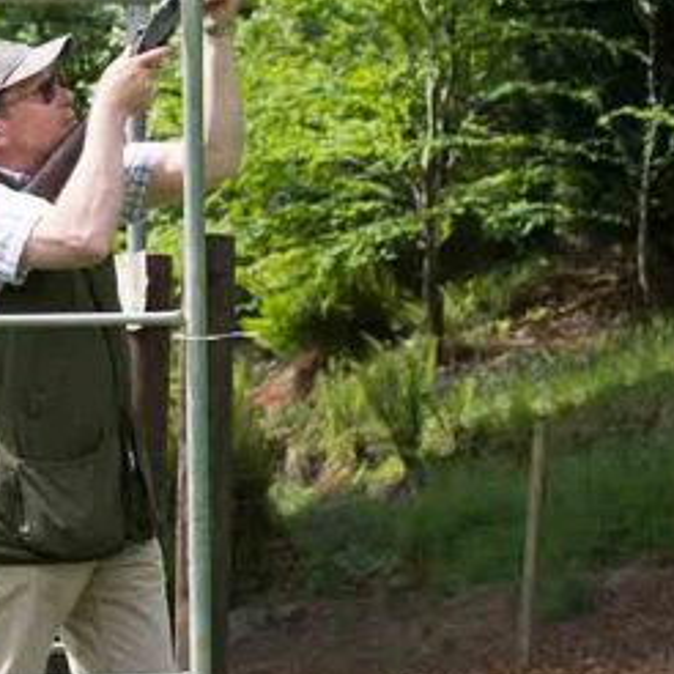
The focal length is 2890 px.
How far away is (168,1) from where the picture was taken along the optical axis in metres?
6.15

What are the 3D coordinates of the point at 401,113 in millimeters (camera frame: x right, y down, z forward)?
(660, -2286, 29528)

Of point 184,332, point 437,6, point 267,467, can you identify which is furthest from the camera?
point 437,6

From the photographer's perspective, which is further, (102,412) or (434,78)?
(434,78)

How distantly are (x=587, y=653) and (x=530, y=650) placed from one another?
958 mm

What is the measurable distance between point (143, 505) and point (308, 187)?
23.6m

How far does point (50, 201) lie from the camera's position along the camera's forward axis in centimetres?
657

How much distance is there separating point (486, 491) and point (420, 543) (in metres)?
1.14

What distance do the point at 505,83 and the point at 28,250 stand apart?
23.6 metres

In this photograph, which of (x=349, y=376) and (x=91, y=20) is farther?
(x=91, y=20)

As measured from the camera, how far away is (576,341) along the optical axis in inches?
1224

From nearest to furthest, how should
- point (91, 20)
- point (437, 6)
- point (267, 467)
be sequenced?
point (267, 467) → point (437, 6) → point (91, 20)

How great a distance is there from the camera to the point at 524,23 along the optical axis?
96.6ft

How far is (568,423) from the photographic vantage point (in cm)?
2790

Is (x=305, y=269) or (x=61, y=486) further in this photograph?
(x=305, y=269)

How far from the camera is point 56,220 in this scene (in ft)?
20.1

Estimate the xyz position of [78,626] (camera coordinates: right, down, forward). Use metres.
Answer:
(-0.60, 0.67, 6.73)

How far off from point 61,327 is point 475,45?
23.6 metres

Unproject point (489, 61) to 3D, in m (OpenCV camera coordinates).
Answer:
(1.58, -2.86, 29.98)

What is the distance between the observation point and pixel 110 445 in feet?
21.5

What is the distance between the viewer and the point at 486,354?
31.8 metres

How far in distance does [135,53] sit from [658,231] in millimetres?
24990

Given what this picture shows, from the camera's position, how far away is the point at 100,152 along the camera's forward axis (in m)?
6.02
